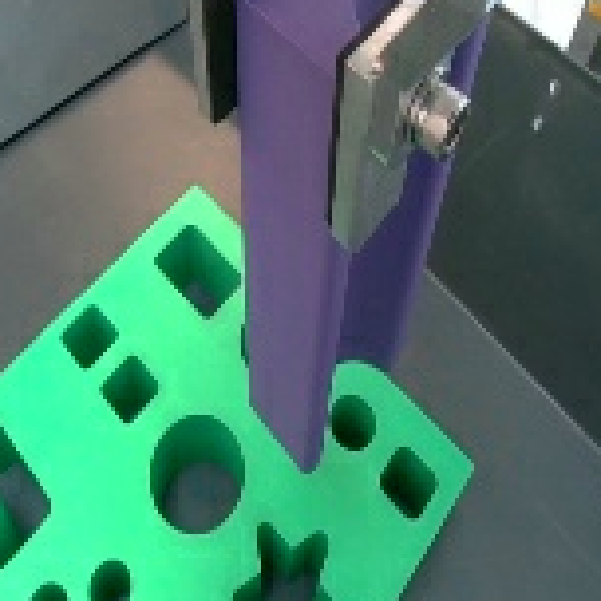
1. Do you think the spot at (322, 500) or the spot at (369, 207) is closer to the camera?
spot at (369, 207)
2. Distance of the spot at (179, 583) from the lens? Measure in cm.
31.6
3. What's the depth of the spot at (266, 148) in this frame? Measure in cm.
15.0
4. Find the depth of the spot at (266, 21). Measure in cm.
12.8
